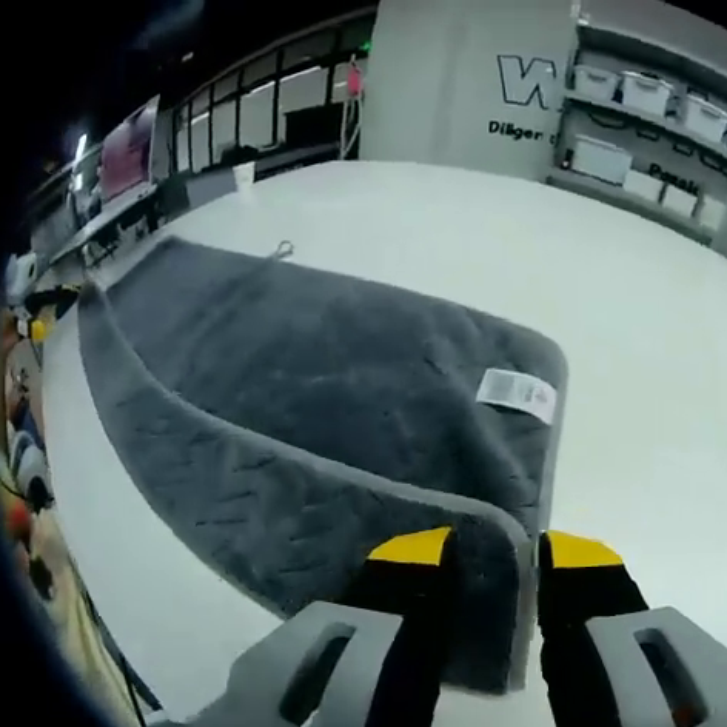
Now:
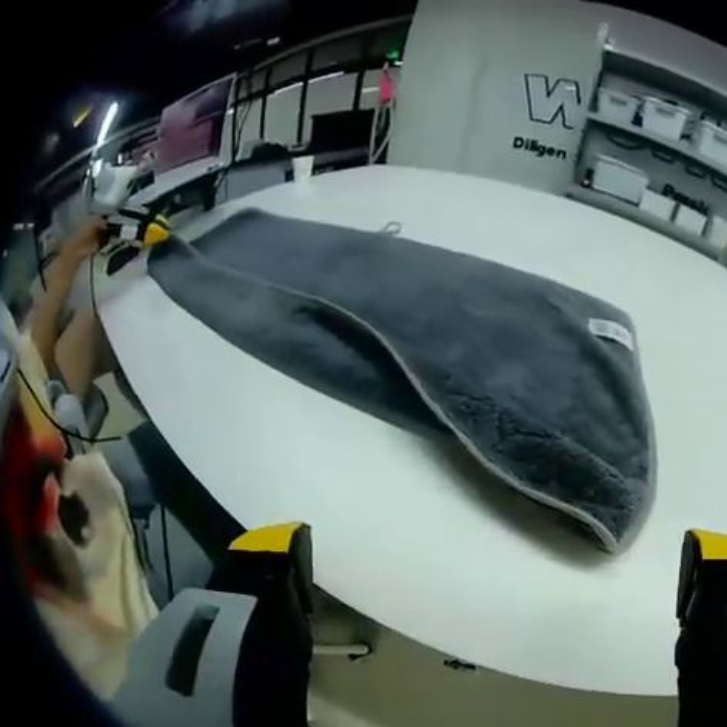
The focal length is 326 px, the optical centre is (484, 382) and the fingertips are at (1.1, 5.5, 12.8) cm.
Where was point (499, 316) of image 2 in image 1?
[345, 383]
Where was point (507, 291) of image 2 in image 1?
[376, 338]
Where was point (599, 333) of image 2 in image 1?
[494, 400]
